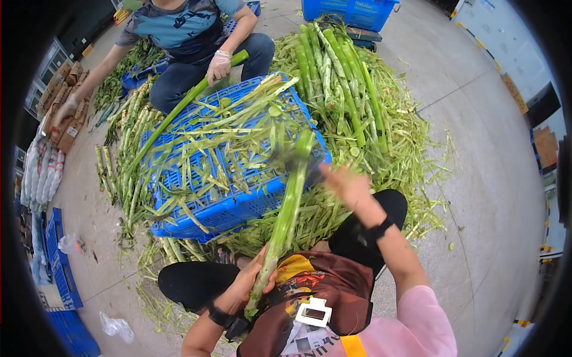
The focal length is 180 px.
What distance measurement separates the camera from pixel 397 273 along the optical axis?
0.322m

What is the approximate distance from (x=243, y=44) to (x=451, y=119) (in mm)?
1539

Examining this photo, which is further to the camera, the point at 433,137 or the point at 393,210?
the point at 433,137

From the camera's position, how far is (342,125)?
2.245 ft

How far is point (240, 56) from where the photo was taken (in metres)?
0.523

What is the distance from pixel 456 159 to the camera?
2.977ft

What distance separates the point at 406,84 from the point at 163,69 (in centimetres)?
179.6

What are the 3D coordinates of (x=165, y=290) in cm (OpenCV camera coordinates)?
(-36.6, 31.1, 35.6)

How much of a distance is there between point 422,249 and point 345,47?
1.086 metres

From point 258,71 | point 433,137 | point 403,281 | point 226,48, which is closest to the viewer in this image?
point 403,281

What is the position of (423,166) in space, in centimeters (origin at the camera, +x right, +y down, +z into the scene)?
(77.0, -9.5, 87.9)

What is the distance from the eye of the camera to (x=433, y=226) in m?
0.794

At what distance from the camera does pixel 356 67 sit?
658 millimetres

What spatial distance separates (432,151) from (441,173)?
0.158m

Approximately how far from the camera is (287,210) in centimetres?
40.2

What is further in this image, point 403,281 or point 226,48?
point 226,48

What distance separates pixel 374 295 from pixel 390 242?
60.3 centimetres

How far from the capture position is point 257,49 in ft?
1.761

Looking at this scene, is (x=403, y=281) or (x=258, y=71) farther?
(x=258, y=71)

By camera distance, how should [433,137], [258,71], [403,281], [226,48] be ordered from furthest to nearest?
[433,137]
[258,71]
[226,48]
[403,281]

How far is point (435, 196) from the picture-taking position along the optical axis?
0.839 metres

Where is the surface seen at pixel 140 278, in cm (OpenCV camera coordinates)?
(-92.2, 58.5, 69.3)

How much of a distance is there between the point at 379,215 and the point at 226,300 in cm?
39.3
